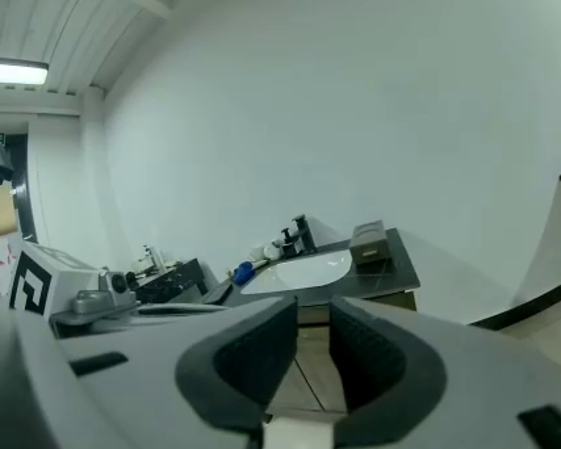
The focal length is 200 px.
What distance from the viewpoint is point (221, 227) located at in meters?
1.162

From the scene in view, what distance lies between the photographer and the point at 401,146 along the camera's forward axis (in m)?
0.679

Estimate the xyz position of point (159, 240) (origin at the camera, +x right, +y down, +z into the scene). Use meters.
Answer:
(-0.942, 0.139, 1.476)

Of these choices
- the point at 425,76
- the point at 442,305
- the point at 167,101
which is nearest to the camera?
the point at 425,76

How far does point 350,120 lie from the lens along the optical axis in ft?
2.428

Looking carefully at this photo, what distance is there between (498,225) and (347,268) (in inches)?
28.90

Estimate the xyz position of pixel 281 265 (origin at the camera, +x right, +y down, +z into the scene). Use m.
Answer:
(0.004, 0.197, 0.946)

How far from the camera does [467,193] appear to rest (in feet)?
1.969

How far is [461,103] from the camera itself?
51.5cm

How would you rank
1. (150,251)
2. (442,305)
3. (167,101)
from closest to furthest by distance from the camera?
(442,305) < (167,101) < (150,251)

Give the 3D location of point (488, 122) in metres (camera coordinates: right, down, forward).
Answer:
(0.844, -0.408, 0.482)

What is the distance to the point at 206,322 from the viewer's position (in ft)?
0.275

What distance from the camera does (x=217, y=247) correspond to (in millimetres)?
1215

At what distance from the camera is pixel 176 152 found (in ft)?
3.912

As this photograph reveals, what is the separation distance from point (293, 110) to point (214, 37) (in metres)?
0.776

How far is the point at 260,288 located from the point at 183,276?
659 mm

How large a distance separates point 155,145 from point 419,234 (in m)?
1.710

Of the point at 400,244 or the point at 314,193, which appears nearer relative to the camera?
the point at 400,244

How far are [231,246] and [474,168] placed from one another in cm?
127.9

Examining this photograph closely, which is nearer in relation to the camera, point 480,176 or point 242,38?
point 480,176

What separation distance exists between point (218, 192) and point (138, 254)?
3.948ft

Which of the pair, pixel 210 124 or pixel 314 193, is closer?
pixel 314 193

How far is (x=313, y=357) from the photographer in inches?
21.54
